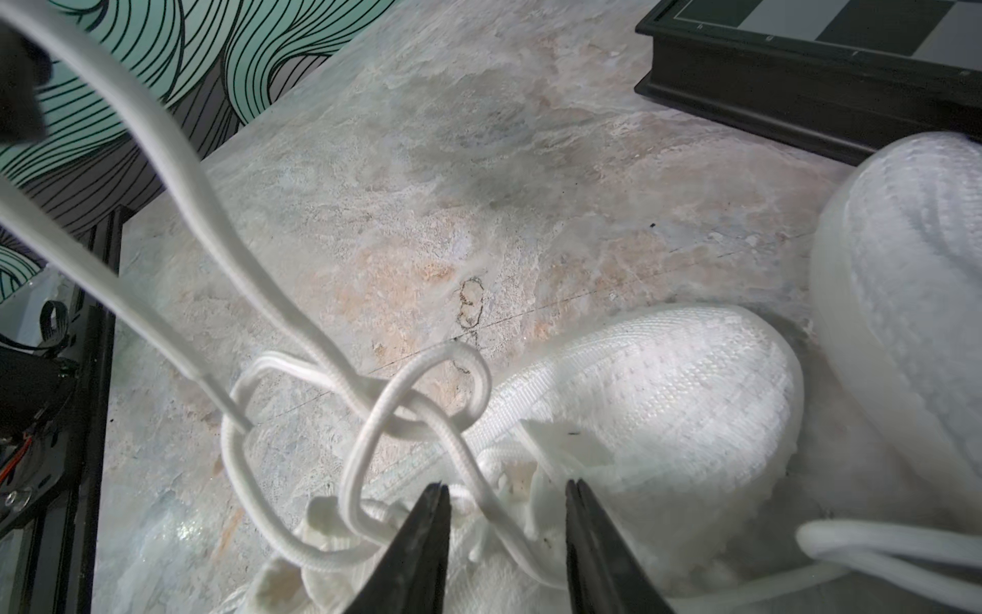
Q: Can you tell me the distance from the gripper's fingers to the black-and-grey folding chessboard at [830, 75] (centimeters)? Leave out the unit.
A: 21.4
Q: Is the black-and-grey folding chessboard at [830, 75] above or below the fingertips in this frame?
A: above
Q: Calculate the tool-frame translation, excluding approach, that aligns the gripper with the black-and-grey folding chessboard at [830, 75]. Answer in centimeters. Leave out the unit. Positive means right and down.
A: [14.5, -10.4]
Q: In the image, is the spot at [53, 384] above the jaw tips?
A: yes
